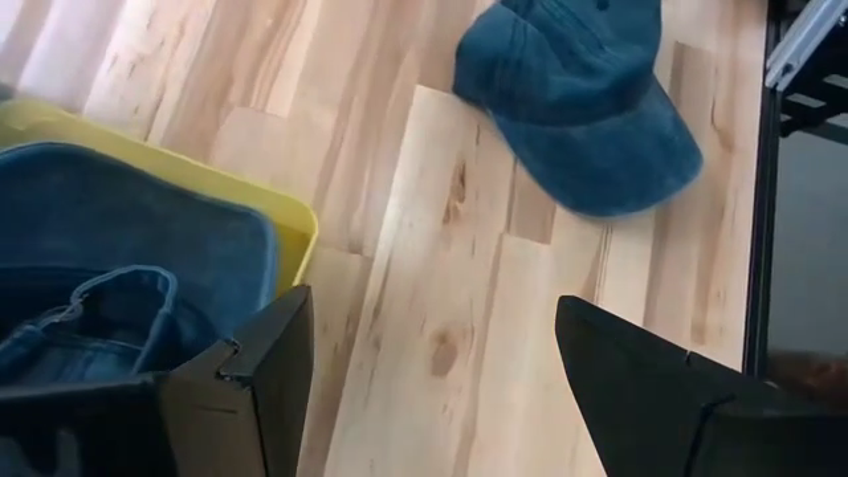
Is the tool tip left of the yellow bin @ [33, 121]?
1. No 2. Yes
=> 1. No
to reach the grey-blue hat do the jaws go right?
1. No 2. Yes
=> 2. Yes
how far in front of the tool tip is the grey-blue hat, along the approach
1. 164cm 2. 47cm 3. 88cm 4. 25cm
=> 4. 25cm
The grey-blue hat: does the gripper go up or down in its camera picture to point straight at it?
1. down 2. up
=> 2. up
Forward gap along the tool axis between gripper tips and the yellow bin?
1. 15cm 2. 27cm
=> 1. 15cm
